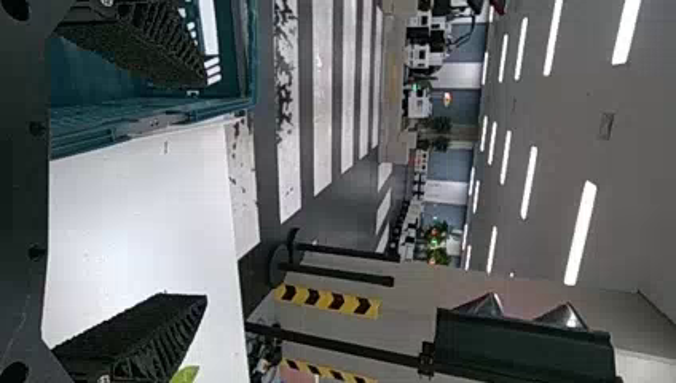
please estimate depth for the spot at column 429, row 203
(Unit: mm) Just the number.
14381
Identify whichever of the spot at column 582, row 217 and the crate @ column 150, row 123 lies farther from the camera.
spot at column 582, row 217
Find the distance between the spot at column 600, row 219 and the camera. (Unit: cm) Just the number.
333.8
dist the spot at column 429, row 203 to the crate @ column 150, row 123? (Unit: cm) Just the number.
1467.4
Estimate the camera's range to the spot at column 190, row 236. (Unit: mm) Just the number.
538
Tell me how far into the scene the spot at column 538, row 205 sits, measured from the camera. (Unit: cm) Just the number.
531.4
